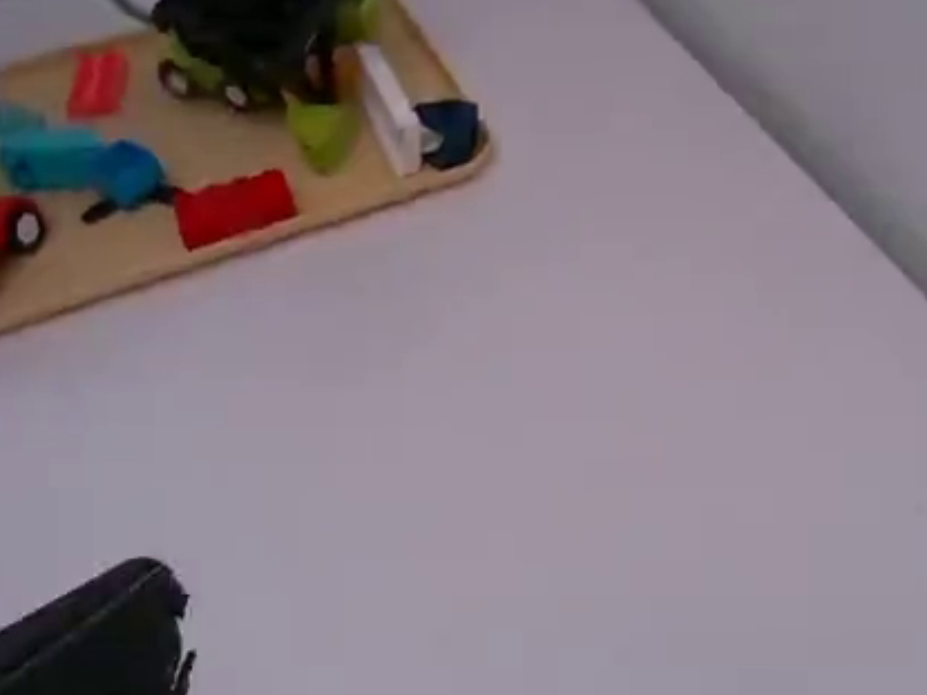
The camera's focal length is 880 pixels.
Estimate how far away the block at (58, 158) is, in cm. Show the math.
Real size ≈ 6.1 cm
Edge pixels: (1, 161), (97, 157)
Size in the image = √((97 - 1)² + (161 - 157)²) = 96 px
Depth = focal length × real size / size in the image = 880 × 6.1 / 96 = 55.9 cm
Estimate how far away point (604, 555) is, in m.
0.379
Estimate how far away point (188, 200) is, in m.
0.503
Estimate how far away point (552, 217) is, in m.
0.528
